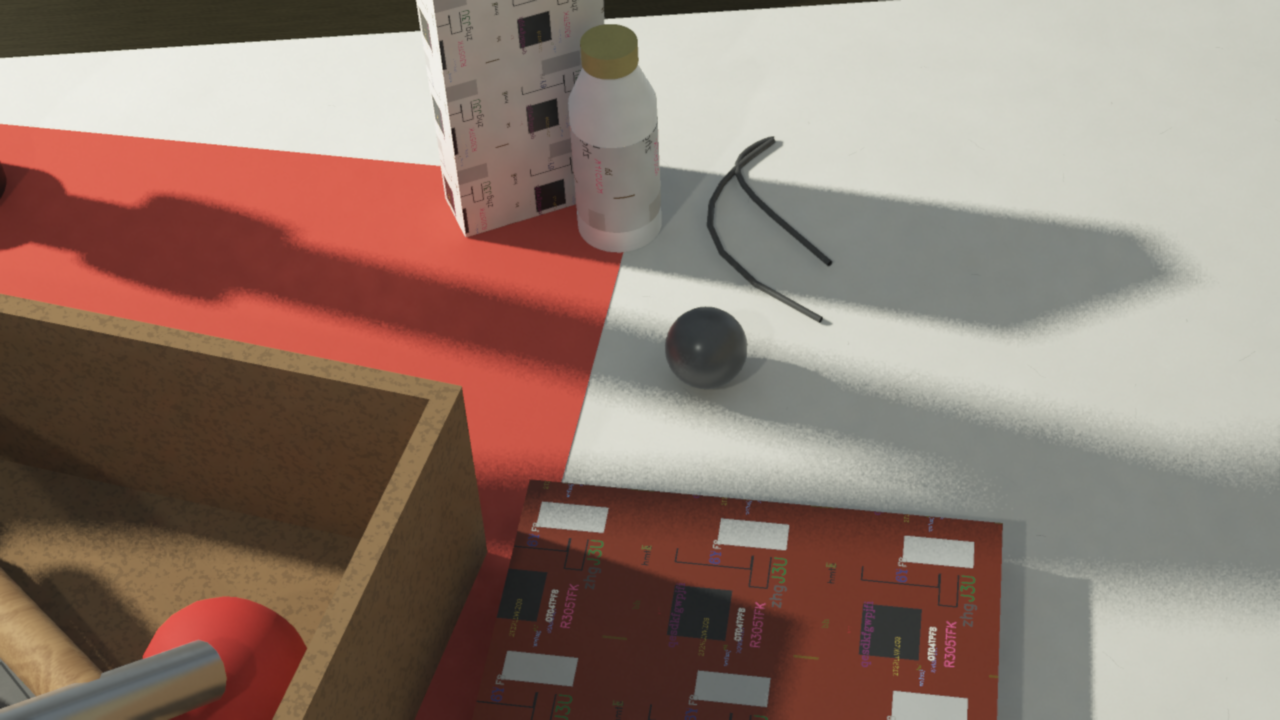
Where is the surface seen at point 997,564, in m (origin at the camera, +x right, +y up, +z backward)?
(0.165, -0.094, -0.906)

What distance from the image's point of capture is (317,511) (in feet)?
3.119

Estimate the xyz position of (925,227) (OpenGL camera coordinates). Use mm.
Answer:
(160, 74, -1098)

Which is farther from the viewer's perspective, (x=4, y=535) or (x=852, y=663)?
(x=4, y=535)

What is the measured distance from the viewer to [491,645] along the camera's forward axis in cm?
88.5

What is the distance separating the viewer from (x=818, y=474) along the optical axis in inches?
38.56

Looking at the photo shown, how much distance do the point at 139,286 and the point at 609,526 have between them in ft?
1.082

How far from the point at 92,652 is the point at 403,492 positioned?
199 millimetres

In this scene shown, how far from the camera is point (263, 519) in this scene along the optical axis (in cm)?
96.8

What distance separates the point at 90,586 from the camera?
944 mm

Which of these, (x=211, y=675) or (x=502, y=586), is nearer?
(x=211, y=675)

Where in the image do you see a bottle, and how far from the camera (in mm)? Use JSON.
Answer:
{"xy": [615, 143], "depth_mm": 1034}

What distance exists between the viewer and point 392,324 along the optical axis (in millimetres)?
1061

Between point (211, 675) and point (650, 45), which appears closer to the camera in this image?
point (211, 675)

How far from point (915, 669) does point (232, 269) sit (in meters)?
0.456

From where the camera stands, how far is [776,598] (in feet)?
2.944

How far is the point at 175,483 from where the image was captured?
0.970 meters

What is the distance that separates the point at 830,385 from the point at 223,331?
0.328 m
